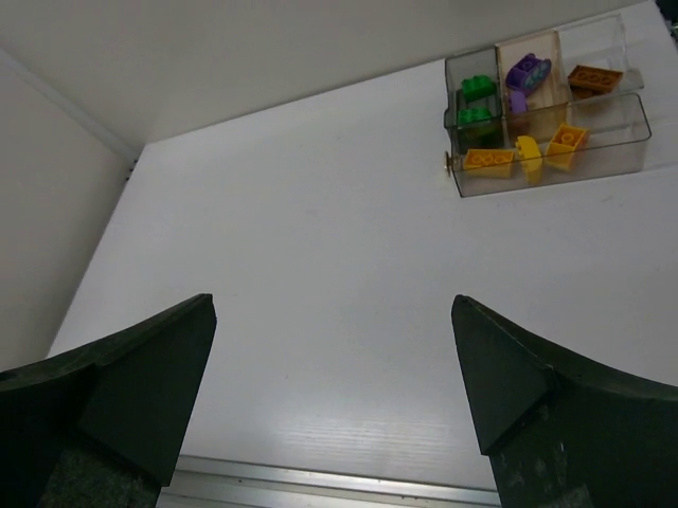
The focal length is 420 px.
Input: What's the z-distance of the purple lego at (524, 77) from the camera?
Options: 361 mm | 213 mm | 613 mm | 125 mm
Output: 613 mm
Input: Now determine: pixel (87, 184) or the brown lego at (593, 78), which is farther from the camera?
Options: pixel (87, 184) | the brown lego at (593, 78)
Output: pixel (87, 184)
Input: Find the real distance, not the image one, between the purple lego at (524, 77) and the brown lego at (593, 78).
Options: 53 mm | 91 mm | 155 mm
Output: 91 mm
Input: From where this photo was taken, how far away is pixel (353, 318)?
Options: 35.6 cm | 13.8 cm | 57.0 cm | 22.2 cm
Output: 57.0 cm
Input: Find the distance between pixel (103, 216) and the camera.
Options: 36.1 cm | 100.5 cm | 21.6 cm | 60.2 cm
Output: 100.5 cm
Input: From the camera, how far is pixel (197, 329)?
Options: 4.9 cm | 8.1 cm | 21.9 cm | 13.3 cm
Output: 13.3 cm
